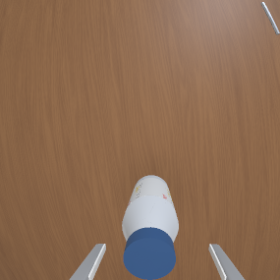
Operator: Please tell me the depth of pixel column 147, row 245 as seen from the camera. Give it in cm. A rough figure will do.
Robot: The camera is 9 centimetres from pixel column 147, row 245.
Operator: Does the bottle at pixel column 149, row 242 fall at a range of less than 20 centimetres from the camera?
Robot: Yes
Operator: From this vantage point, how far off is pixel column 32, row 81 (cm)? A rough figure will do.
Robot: That's 24 centimetres.
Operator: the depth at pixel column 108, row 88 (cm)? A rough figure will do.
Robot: 23 centimetres, roughly.
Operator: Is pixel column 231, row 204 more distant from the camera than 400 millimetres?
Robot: No
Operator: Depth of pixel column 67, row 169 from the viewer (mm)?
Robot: Around 236 millimetres.
